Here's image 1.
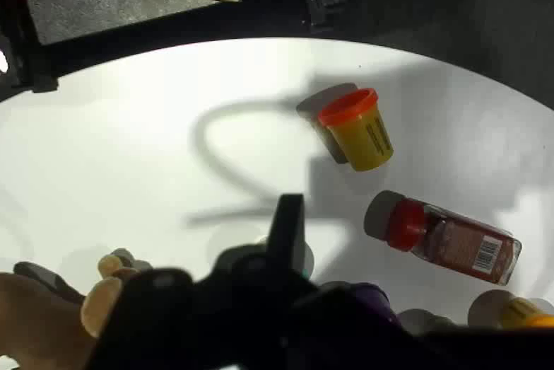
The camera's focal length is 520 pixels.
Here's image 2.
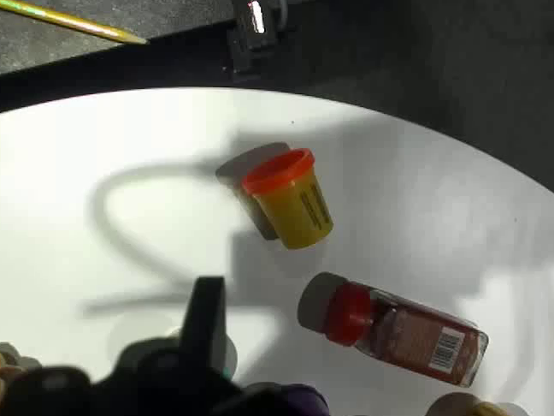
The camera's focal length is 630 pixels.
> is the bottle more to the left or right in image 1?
right
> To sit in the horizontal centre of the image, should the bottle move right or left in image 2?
left
